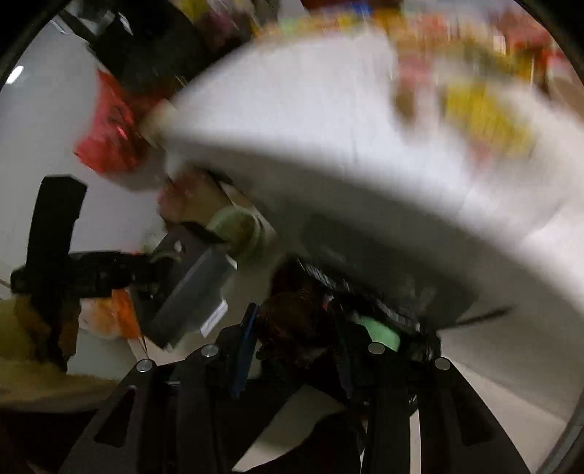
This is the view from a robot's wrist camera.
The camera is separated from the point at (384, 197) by 3in.
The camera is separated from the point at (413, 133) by 3in.
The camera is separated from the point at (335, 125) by 3in.
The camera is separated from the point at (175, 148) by 8in.
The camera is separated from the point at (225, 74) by 7in.
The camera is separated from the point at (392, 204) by 3in.
